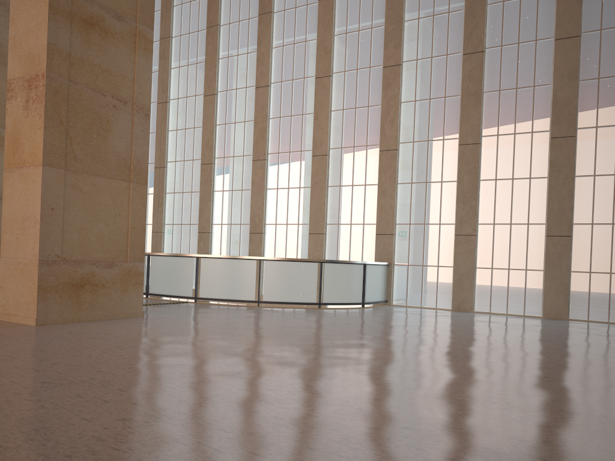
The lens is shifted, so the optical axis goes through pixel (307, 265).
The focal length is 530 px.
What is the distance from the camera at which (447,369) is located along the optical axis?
8597 mm

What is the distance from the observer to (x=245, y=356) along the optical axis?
8964 mm

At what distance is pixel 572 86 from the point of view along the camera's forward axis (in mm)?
18646

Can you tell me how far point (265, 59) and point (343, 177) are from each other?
725cm

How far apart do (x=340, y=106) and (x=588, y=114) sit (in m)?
9.83

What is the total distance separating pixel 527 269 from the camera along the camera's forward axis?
63.7 ft

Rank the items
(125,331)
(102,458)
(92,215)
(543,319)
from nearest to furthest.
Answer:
(102,458)
(125,331)
(92,215)
(543,319)

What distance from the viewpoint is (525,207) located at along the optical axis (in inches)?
767

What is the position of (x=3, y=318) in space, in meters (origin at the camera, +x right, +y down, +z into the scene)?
(-7.00, 1.22, 12.23)

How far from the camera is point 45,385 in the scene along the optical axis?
651cm

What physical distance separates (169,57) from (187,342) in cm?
2281

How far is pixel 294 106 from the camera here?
80.8 feet

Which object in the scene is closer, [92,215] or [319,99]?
[92,215]

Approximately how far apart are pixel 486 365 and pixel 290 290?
10441 millimetres

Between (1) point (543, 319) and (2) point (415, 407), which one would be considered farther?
(1) point (543, 319)

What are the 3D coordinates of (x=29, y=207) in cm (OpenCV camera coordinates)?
(-619, -129, 1184)

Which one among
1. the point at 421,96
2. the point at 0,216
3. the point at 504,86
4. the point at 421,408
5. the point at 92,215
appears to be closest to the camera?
the point at 421,408

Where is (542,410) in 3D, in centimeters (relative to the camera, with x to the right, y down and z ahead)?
(277, 172, 627)

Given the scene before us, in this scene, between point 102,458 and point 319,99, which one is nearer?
point 102,458

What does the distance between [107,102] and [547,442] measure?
39.9 feet

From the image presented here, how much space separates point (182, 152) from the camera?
28.1 m

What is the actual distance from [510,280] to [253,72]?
15468mm

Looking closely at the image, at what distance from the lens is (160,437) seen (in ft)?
15.7
